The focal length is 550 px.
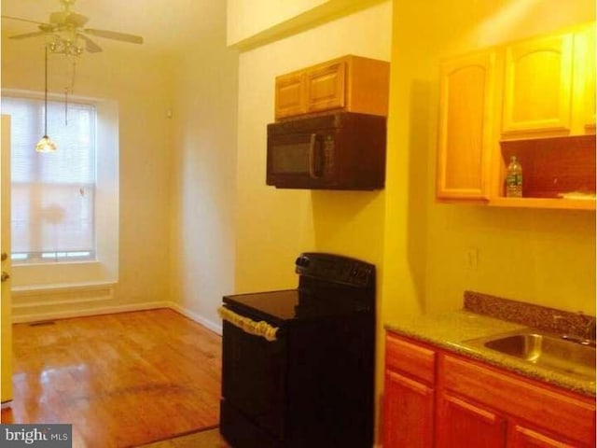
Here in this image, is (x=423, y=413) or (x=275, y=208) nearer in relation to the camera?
(x=423, y=413)

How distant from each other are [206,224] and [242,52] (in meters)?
2.12

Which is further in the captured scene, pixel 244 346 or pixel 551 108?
pixel 244 346

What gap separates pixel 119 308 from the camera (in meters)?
6.19

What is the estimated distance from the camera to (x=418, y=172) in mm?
2934

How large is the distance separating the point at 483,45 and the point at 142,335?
4.08 metres

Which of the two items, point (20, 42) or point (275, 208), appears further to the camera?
point (20, 42)

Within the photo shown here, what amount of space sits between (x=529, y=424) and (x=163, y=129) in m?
5.31

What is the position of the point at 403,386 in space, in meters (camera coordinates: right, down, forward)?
(0.46, 0.71, 2.39)

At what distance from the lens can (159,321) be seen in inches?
230

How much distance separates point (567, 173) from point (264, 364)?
1649mm

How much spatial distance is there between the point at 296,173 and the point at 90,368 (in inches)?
101

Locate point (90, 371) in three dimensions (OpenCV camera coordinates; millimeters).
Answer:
(-1609, 1146, 4250)

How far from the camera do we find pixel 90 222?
6.17 meters

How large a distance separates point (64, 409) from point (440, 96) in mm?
2968

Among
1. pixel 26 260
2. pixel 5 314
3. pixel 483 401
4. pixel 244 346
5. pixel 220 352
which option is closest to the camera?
pixel 483 401

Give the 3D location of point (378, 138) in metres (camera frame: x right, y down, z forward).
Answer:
(0.41, -0.44, 2.83)

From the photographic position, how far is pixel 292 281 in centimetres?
357

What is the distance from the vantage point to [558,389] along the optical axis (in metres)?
1.79

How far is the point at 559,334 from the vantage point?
2.32 m

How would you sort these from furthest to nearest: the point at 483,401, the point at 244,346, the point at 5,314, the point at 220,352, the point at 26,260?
the point at 26,260
the point at 220,352
the point at 5,314
the point at 244,346
the point at 483,401

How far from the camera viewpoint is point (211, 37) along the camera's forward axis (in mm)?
5305

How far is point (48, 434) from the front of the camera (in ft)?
9.93
